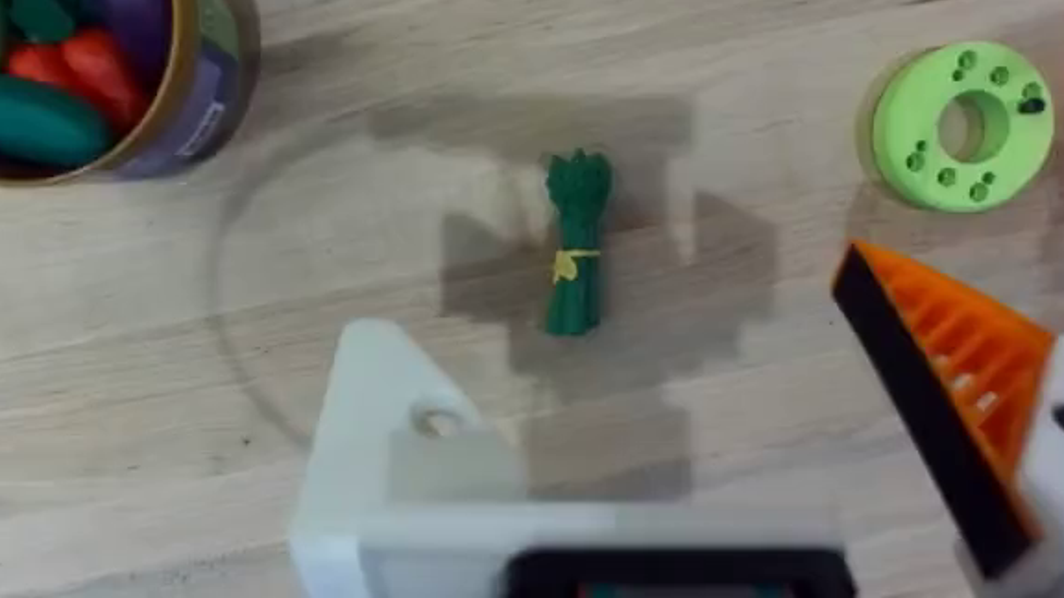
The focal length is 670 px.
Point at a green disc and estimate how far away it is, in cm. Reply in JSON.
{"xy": [976, 74], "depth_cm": 36.6}
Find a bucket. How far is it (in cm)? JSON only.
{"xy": [180, 130], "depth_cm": 31.5}
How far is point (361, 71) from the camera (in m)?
0.39
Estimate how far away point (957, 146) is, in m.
0.38
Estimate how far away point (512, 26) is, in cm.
38.7
